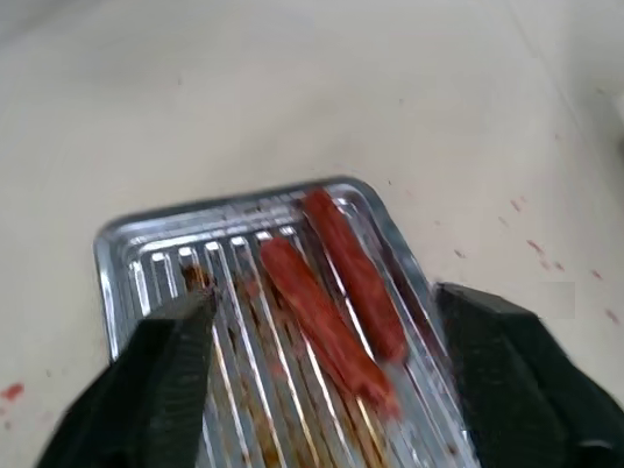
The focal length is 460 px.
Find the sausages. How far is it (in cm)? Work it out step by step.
Location: (321, 316)
Edge pixels: (265, 242), (386, 416)
Apparent size = √((386 − 265)² + (416 − 242)²) = 212 px
Real size ≈ 8.7 cm
Depth = focal length × real size ÷ apparent size = 460 × 8.7 ÷ 212 = 18.9 cm
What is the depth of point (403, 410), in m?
0.180
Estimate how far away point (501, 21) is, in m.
0.344
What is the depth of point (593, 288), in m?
0.227
